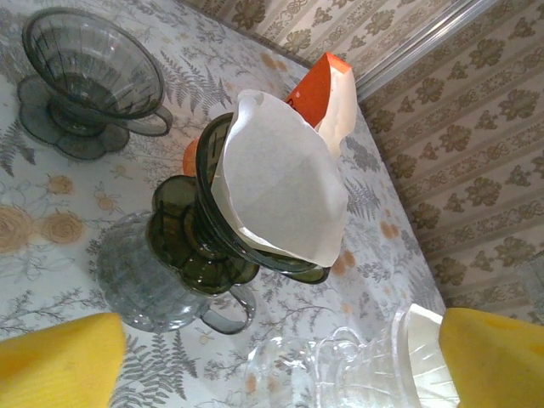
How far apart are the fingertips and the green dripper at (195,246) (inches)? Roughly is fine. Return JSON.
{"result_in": 6}

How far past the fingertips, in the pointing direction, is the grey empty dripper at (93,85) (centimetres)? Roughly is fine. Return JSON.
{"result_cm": 25}

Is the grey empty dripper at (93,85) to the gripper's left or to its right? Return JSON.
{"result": "left"}

